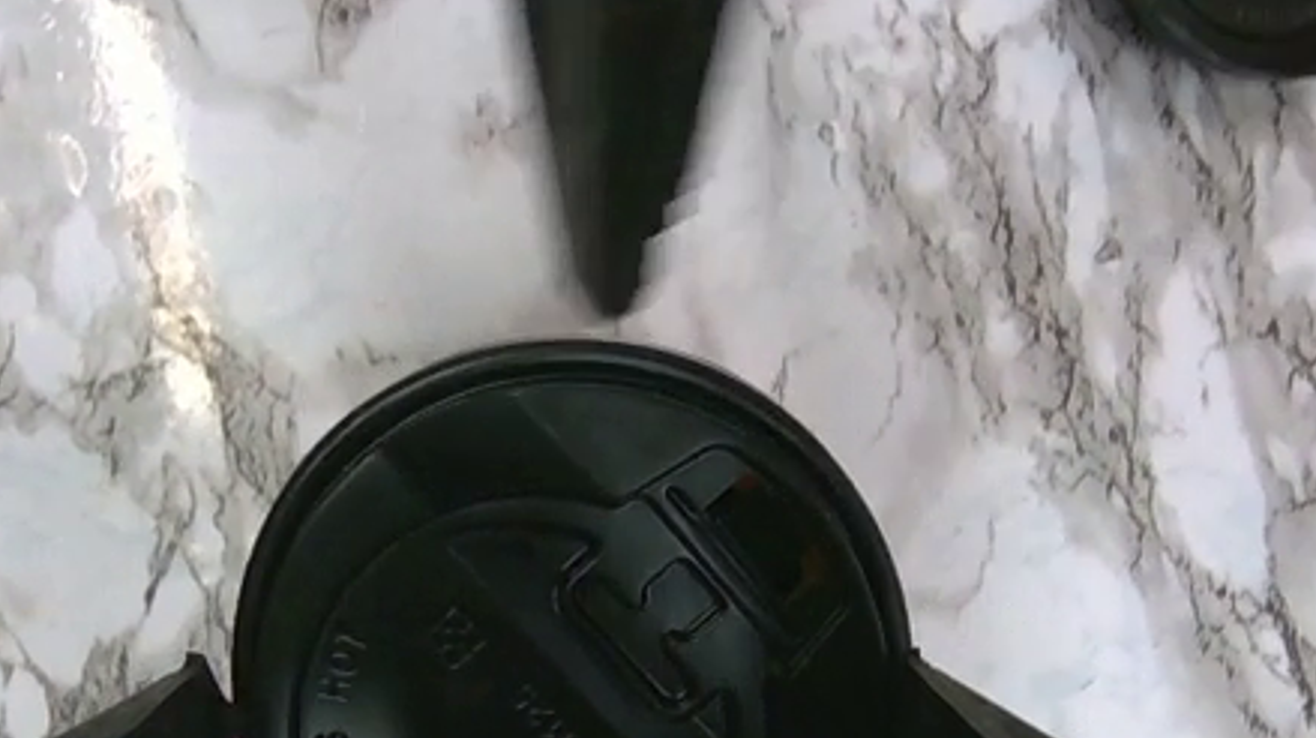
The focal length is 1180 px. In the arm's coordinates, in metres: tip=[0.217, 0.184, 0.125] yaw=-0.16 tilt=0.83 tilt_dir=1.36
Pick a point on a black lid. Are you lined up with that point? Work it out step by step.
Black lid: at (574, 634)
Going straight down, the gripper lands at: (550, 698)
Error right in the image ~ 0.004 m
Error up in the image ~ 0.009 m
Image right, in the arm's axes = (cos(yaw), sin(yaw)) = (cos(-0.16), sin(-0.16)) = (0.987, -0.159)
Image up, in the arm's axes = (-sin(yaw), cos(yaw)) = (0.159, 0.987)
Move = error right * image right + error up * image up = 0.004 * (0.987, -0.159) + 0.009 * (0.159, 0.987) = (0.005, 0.008) m
Goal = tip + move = (0.217, 0.184) + (0.005, 0.008) = (0.222, 0.192) m
Length of the move = sqrt(0.005**2 + 0.008**2) = 0.009 m
Lined up (within 0.02 m)? 0.009 < 0.02, so yes
